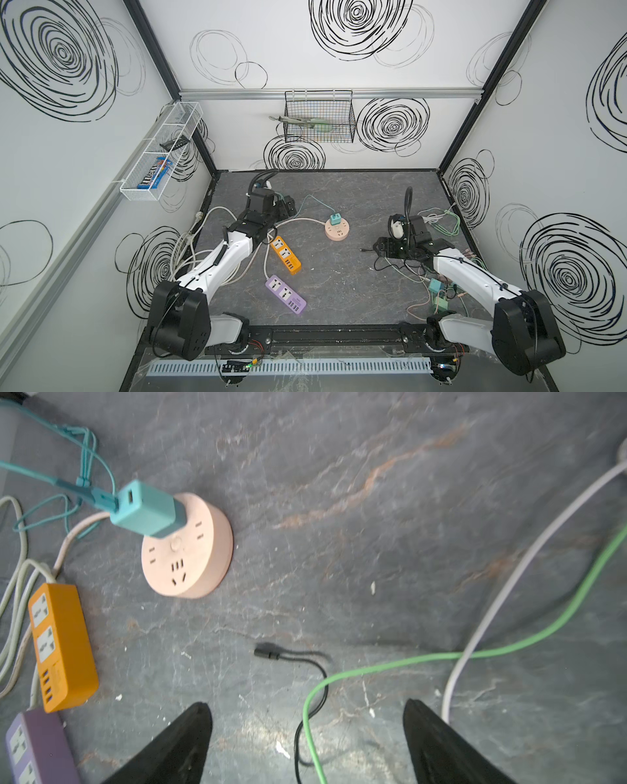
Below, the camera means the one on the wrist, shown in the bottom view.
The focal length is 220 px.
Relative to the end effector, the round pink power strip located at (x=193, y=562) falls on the left.
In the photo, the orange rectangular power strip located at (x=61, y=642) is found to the left of the gripper.
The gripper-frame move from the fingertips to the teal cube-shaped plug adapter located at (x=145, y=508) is 13.3 cm to the left, 5.9 cm up and 13.4 cm forward.
